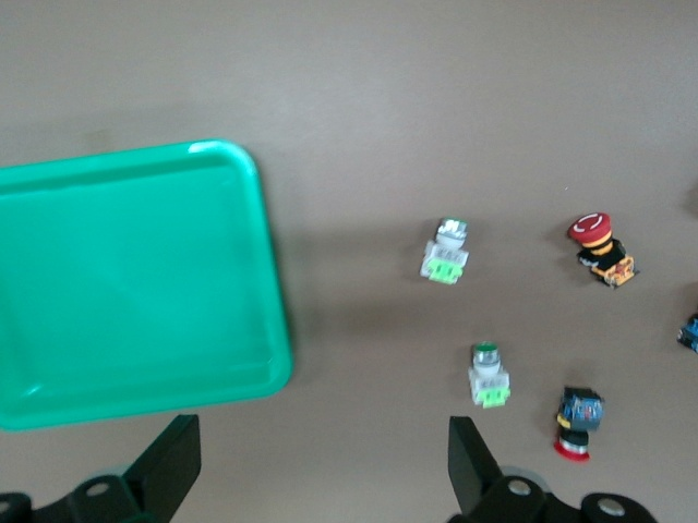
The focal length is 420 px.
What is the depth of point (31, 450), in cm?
48.4
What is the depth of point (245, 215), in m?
0.427
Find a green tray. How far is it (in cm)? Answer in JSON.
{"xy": [267, 272], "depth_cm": 41.1}
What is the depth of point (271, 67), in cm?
39.9
